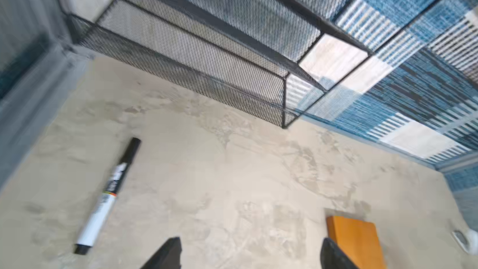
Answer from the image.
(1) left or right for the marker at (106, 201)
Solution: left
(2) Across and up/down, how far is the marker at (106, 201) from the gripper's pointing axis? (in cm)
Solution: 17.7 to the left, 8.9 down
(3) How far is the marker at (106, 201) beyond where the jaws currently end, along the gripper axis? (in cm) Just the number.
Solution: 12.3
